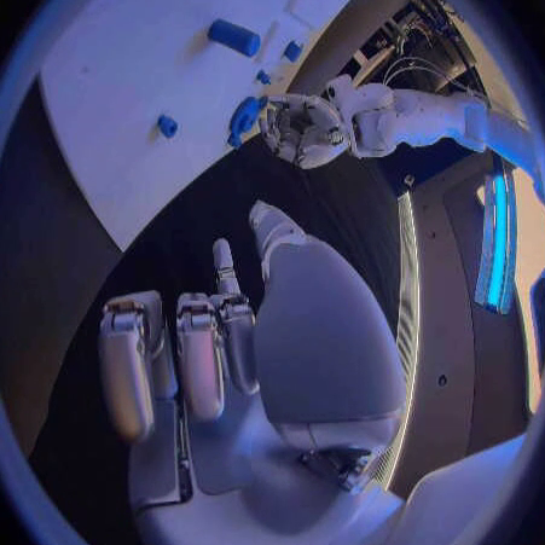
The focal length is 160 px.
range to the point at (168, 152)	13.8 centimeters
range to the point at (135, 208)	14.6 centimeters
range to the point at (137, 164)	10.4 centimeters
